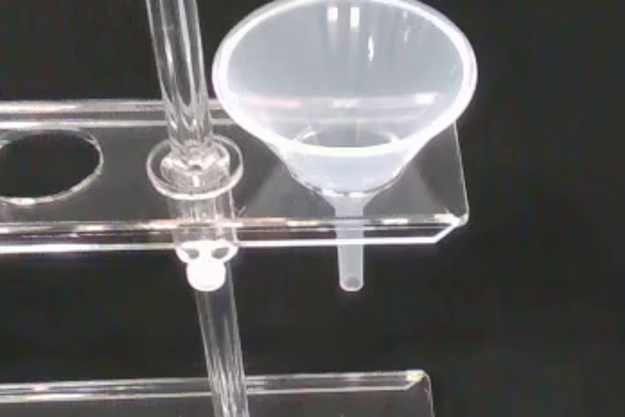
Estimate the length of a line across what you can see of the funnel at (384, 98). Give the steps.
Physical size ≈ 7.5 cm
Endpoints: (287, 163), (468, 44)
Size in the image = √((468 − 287)² + (163 − 44)²) = 217 px
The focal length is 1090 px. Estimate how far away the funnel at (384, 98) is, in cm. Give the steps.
Depth = focal length × physical size / size in the image = 1090 × 7.5 / 217 = 37.7 cm
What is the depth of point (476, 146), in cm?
71.0
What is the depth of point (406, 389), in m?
0.574
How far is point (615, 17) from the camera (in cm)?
81.4
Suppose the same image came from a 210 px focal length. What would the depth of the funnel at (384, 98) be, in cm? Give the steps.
Depth = focal length × physical size / size in the image = 210 × 7.5 / 217 = 7.3 cm
